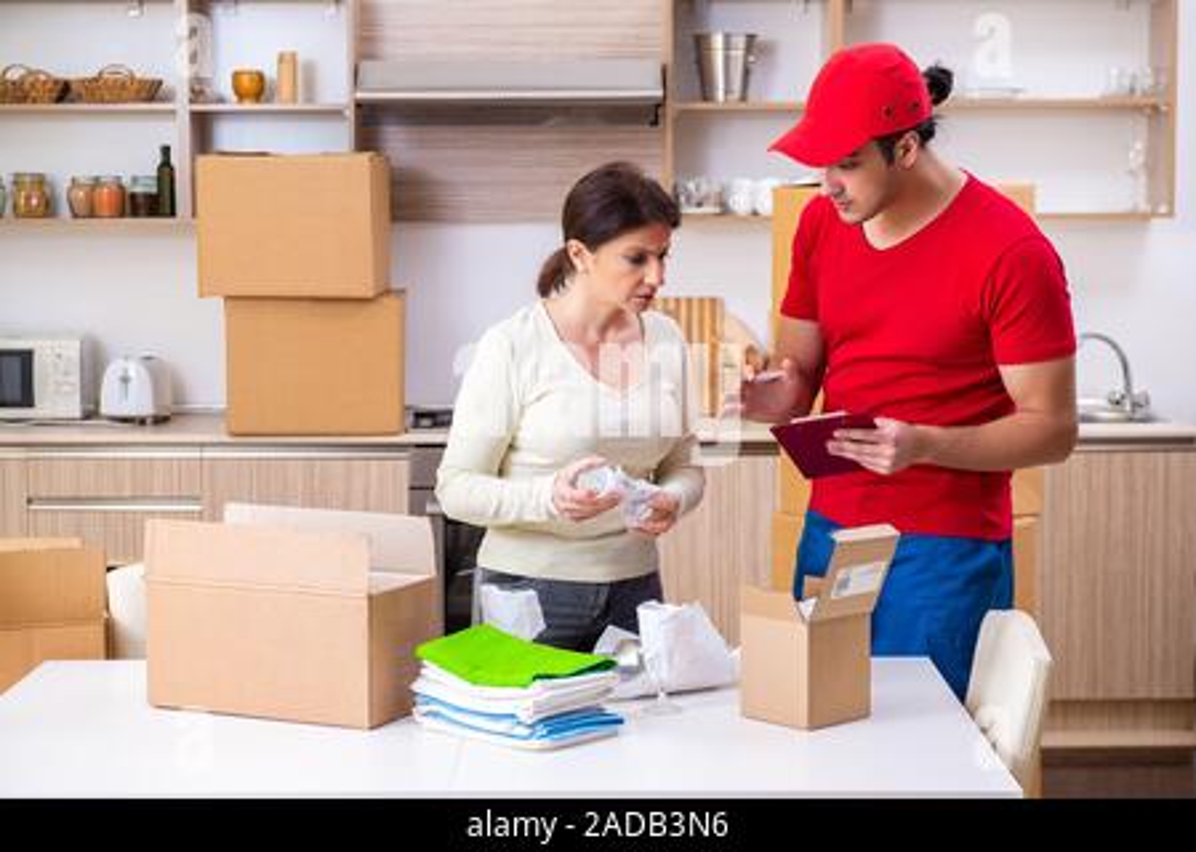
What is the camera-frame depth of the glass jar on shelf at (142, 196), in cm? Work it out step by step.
Edge pixels: (142, 175), (142, 217)
True size across the view ≈ 11.2 cm
Size in the image = 217 - 175 = 42 px
Focal length ≈ 2000 px
Distance from the camera = focal length × true size / size in the image = 2000 × 11.2 / 42 = 533.3 cm
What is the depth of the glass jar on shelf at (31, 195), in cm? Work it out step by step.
Edge pixels: (31, 172), (31, 218)
True size across the view ≈ 12.3 cm
Size in the image = 218 - 172 = 46 px
Distance from the camera = focal length × true size / size in the image = 2000 × 12.3 / 46 = 534.8 cm
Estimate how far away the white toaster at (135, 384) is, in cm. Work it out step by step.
Edge pixels: (99, 388), (173, 388)
True size across the view ≈ 19.3 cm
Size in the image = 173 - 99 = 74 px
Distance from the camera = focal length × true size / size in the image = 2000 × 19.3 / 74 = 521.6 cm
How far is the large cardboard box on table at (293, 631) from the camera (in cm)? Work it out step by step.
Edge pixels: (146, 616), (440, 616)
True size across the view ≈ 39.0 cm
Size in the image = 440 - 146 = 294 px
Distance from the camera = focal length × true size / size in the image = 2000 × 39.0 / 294 = 265.3 cm
